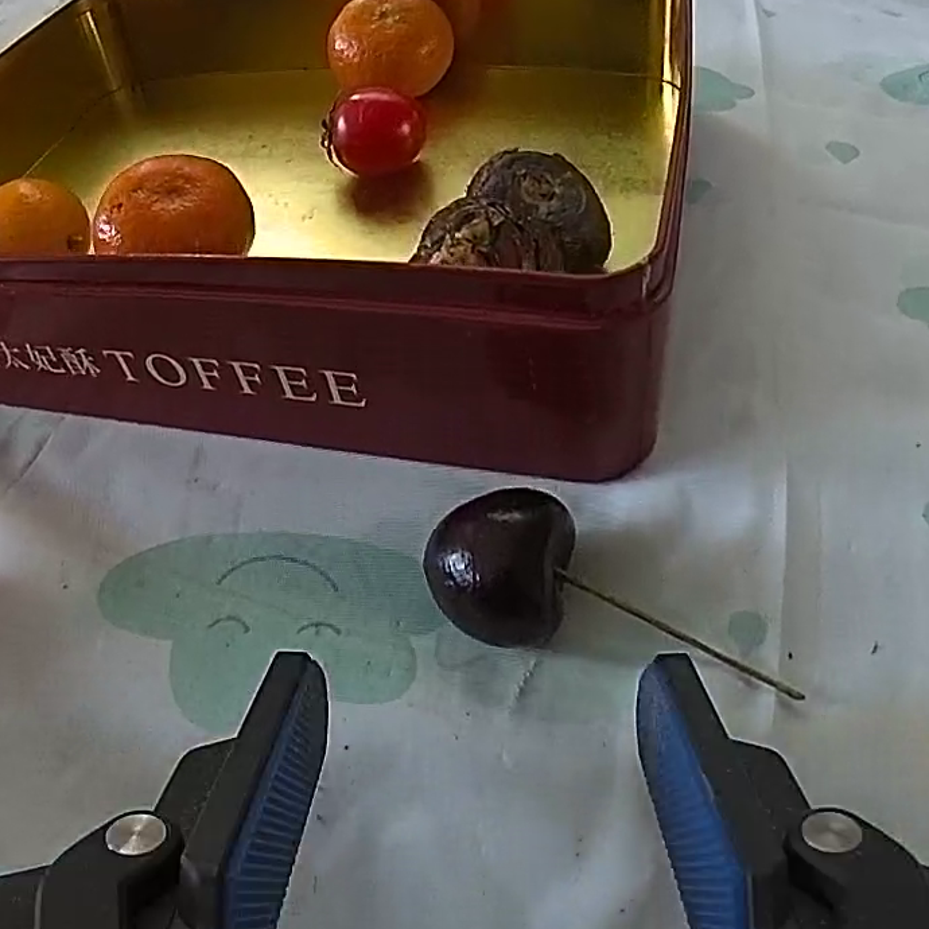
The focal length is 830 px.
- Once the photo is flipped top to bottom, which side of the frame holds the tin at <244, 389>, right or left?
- Left.
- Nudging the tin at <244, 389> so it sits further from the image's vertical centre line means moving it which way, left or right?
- Left.
